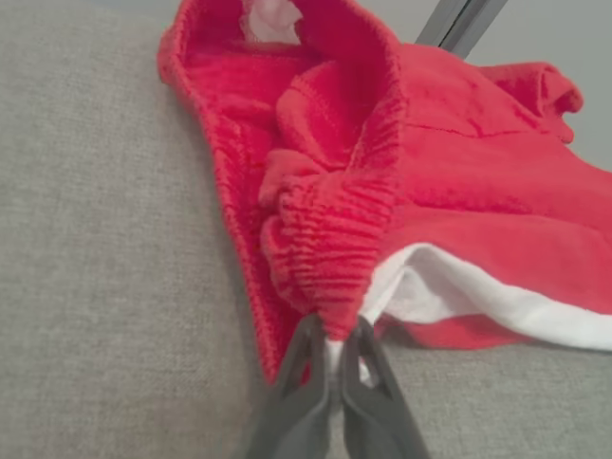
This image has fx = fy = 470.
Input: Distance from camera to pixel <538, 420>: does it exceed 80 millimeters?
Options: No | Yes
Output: Yes
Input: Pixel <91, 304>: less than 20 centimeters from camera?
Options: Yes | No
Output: Yes
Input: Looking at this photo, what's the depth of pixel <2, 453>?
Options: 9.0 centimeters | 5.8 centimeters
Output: 9.0 centimeters
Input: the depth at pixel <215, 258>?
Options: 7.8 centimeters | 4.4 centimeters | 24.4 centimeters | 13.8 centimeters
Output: 13.8 centimeters
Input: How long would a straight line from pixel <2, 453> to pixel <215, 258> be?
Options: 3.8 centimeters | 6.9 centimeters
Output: 6.9 centimeters
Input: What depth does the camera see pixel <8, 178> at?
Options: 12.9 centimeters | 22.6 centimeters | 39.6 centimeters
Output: 12.9 centimeters
